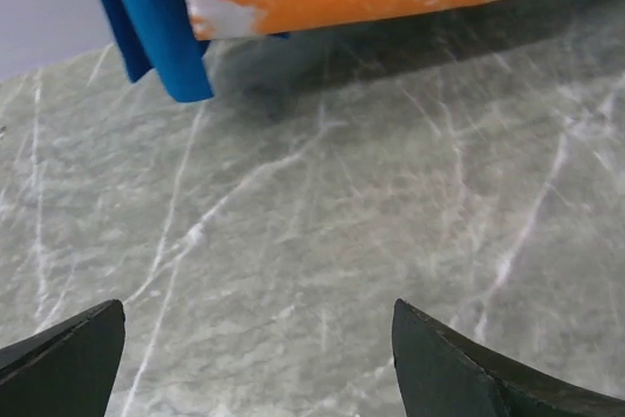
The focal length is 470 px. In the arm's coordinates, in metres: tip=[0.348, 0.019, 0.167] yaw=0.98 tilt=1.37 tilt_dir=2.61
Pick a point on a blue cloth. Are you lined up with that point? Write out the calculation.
Blue cloth: pixel (146, 6)
Where the gripper would land if lowered straight down: (343, 403)
Offset right in the picture ~ -0.082 m
Offset up in the picture ~ 0.214 m
Picture right, in the arm's axes = (cos(yaw), sin(yaw)) = (cos(0.98), sin(0.98)) = (0.557, 0.830)
Picture up, in the arm's axes = (-sin(yaw), cos(yaw)) = (-0.830, 0.557)
Move = offset right * picture right + offset up * picture up = -0.082 * (0.557, 0.830) + 0.214 * (-0.830, 0.557) = (-0.223, 0.051) m
New position = tip + move = (0.348, 0.019) + (-0.223, 0.051) = (0.125, 0.070) m
Length of the move = sqrt((-0.223)**2 + 0.051**2) = 0.229 m
Lined up (within 0.02 m)? 0.229 >= 0.02, so no
